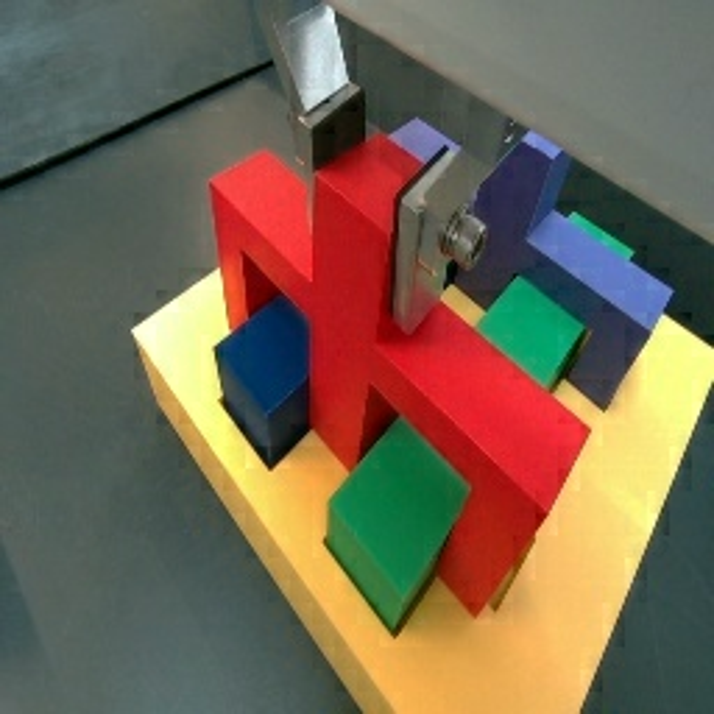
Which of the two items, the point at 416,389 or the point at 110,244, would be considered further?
the point at 110,244

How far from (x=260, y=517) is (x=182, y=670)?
74 millimetres

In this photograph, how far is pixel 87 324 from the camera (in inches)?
11.66

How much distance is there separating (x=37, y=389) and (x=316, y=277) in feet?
0.739

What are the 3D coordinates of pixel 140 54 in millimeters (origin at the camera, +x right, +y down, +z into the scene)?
(-201, -219, 416)

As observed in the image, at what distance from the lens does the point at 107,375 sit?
10.91 inches

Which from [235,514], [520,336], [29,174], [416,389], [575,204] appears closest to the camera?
[416,389]

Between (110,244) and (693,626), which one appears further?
(110,244)

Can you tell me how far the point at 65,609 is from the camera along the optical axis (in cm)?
20.9

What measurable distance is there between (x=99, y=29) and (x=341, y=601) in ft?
1.446

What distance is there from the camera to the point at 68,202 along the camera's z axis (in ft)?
1.176

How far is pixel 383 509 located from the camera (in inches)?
6.11

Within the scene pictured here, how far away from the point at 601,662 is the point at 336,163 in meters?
0.217

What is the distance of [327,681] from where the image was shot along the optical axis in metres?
0.201

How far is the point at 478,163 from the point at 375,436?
0.099 m

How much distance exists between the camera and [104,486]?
0.240 meters

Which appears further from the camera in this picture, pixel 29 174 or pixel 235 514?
pixel 29 174

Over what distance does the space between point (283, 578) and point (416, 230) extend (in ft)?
0.471

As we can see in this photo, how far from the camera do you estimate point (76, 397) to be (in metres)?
0.268

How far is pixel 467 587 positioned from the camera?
6.23 inches

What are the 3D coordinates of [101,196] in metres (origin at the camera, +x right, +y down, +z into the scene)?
(-0.209, -0.101, 0.364)

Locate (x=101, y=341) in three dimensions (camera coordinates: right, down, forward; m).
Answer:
(-0.166, -0.007, 0.290)

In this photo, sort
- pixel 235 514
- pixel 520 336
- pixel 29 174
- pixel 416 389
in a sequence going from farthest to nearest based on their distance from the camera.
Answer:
pixel 29 174, pixel 235 514, pixel 520 336, pixel 416 389
